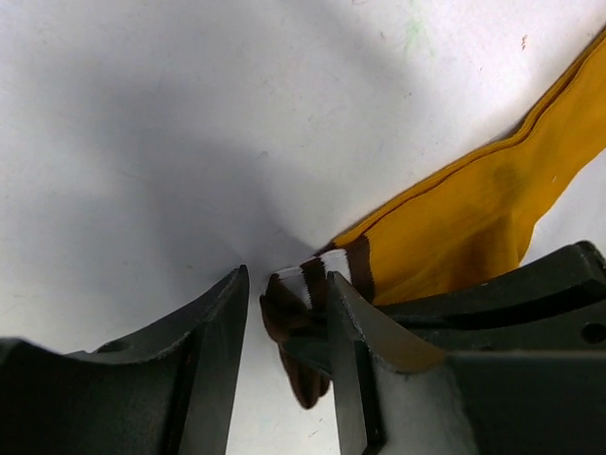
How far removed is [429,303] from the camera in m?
0.160

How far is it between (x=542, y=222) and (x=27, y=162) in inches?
11.27

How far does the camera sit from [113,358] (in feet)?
0.197

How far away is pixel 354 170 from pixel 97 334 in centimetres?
11.2

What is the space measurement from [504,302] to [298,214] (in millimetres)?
85

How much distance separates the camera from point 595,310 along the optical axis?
0.123 meters

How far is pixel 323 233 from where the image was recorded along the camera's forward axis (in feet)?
0.530

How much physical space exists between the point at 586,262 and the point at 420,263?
2.82 inches

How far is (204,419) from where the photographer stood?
87 millimetres

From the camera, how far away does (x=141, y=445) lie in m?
0.060

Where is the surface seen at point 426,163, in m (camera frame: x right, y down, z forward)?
(0.055, -0.029, 0.171)

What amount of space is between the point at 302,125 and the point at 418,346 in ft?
0.269

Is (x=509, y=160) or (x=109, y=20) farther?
(x=509, y=160)

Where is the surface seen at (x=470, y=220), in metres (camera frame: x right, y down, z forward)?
(0.088, -0.004, 0.201)

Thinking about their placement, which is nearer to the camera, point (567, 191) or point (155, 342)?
point (155, 342)

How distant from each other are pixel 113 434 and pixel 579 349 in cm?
13.0

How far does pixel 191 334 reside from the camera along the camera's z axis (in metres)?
0.083

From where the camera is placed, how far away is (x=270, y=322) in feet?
0.532

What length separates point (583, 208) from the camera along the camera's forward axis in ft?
0.930

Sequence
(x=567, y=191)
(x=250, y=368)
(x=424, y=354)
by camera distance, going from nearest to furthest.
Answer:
1. (x=424, y=354)
2. (x=250, y=368)
3. (x=567, y=191)

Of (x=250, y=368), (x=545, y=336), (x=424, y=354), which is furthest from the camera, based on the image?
(x=250, y=368)

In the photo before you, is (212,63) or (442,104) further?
(442,104)

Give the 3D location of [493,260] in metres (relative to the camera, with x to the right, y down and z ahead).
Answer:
(0.109, 0.019, 0.218)
